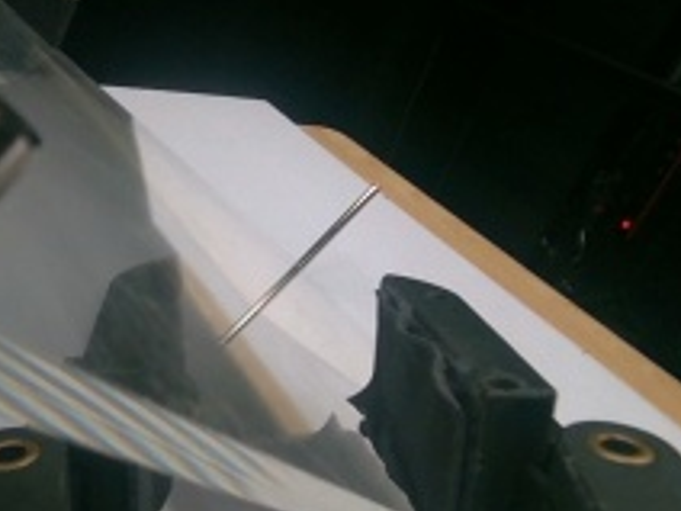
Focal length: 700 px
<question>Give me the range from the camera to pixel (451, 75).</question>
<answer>1.693 meters</answer>
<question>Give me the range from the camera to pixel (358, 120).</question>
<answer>1.592 meters</answer>
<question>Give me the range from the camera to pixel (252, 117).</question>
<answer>0.648 meters</answer>
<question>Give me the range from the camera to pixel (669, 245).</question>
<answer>1.969 meters</answer>
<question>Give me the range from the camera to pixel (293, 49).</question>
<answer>1.403 meters</answer>
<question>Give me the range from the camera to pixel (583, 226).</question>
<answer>1.996 meters</answer>
